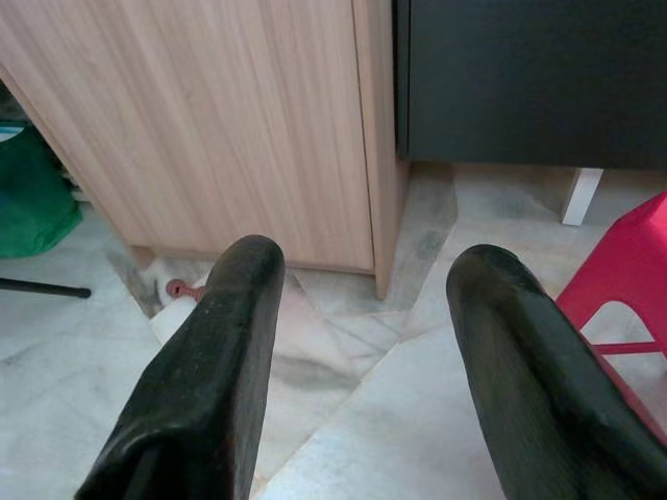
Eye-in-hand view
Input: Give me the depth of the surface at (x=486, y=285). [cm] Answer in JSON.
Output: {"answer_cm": 8.6}
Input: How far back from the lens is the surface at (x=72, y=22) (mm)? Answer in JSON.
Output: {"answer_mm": 548}
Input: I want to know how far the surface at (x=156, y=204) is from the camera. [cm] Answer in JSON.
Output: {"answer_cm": 79.1}
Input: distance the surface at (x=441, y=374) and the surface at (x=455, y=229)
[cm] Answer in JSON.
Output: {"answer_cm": 35.9}
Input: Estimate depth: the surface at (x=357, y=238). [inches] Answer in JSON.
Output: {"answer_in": 28.6}
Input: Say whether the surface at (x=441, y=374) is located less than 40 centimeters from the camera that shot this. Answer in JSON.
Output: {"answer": false}
